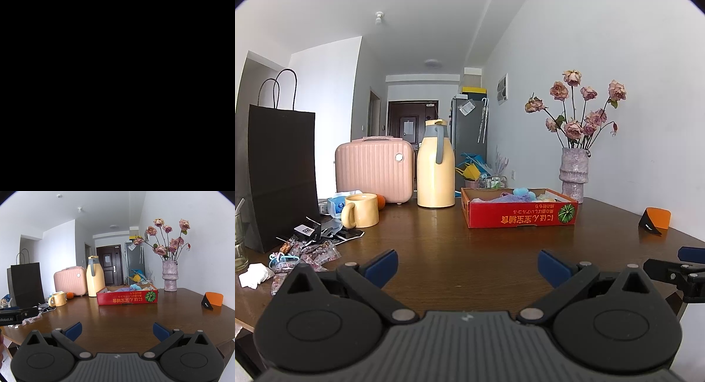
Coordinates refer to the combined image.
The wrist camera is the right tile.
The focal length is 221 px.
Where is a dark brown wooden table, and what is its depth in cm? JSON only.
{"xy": [470, 244], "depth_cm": 47.8}
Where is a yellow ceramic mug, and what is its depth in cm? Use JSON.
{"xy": [361, 210], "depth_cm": 53.1}
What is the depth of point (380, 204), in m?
0.710
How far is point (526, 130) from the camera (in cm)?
188.9
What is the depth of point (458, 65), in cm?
369.6
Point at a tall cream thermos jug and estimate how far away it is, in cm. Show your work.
Pixel: (436, 172)
Endpoints: (416, 163), (455, 163)
Apparent size = 455 − 416 = 39 px
Physical size ≈ 13.7 cm
Distance from the camera = focal length × physical size ÷ apparent size = 221 × 13.7 ÷ 39 = 77.6 cm
